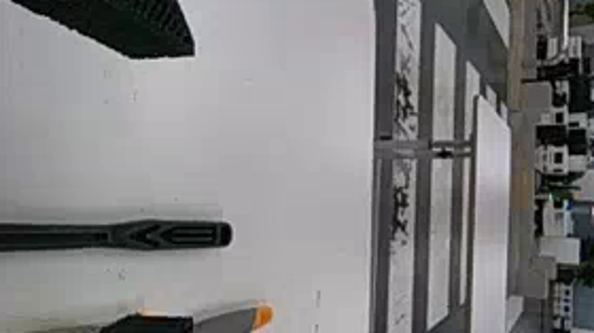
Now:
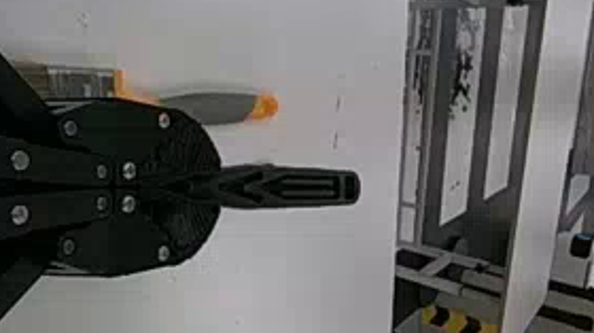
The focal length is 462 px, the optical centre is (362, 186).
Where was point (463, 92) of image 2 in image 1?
[401, 227]
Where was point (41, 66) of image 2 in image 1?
[88, 330]
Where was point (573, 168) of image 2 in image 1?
[507, 290]
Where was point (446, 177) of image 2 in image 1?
[390, 311]
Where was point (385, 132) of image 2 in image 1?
[356, 311]
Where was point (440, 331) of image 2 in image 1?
out of view
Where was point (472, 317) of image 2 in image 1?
out of view
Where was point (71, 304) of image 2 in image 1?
out of view
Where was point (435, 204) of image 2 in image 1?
out of view
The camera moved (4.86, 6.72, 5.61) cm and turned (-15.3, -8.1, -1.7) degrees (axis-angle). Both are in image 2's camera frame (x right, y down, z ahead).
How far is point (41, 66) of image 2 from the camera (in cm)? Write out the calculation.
In image 1: (88, 330)
Lens distortion: small
Without the rotation = (88, 330) rotated by (15.3, 8.1, 1.7) degrees = (177, 191)
Disparity in x = 177 - 41 = 136 px
Pixels from centre = 177 - 362 = -185 px
Depth = (focal length × move right - pixels from centre × move ahead) / disparity = (462 × 4.86 - (-185) × 5.61) / 136 = (2245.32 - (-1037.85)) / 136 = 3283.17 / 136 = 24.1 cm
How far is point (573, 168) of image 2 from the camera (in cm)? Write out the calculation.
In image 1: (507, 290)
Lens distortion: small
Without the rotation = (507, 290) rotated by (15.3, 8.1, 1.7) degrees = (577, 172)
Disparity in x = 577 - 573 = 4 px, too small to triangulate
Depth ≈ 613.1 cm
